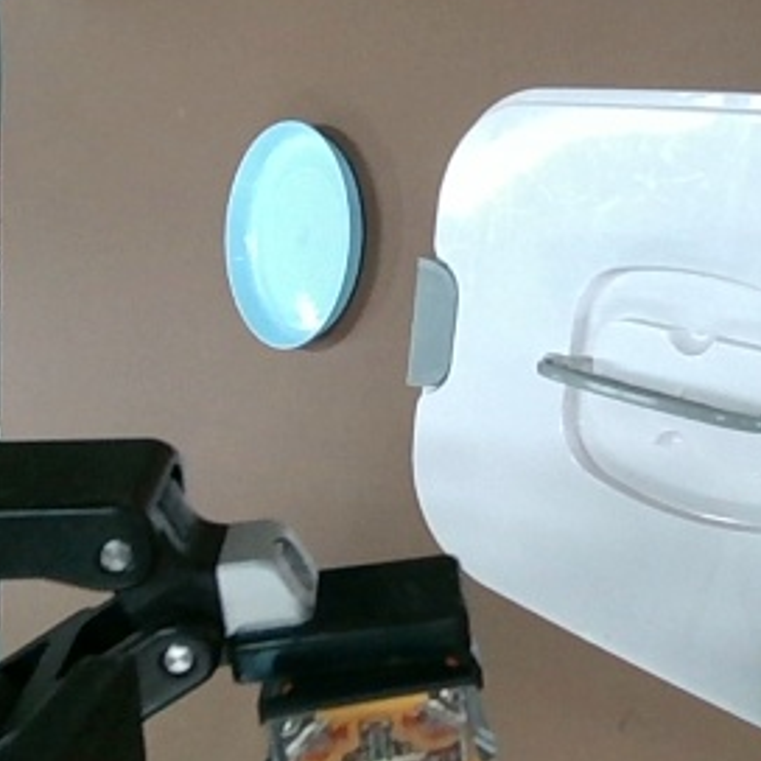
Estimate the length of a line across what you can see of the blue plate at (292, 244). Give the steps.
True span ~ 18.4 cm
Edges: (293, 121), (293, 348)
Apparent span = 348 - 121 = 227 px
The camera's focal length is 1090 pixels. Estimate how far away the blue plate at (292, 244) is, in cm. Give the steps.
Distance from the camera = focal length * true span / apparent span = 1090 * 18.4 / 227 = 88.4 cm
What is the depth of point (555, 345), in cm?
48.6
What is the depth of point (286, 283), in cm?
89.4
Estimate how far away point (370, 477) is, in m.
0.832
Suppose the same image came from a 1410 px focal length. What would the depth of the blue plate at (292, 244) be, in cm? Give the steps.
Distance from the camera = focal length * true span / apparent span = 1410 * 18.4 / 227 = 114.3 cm
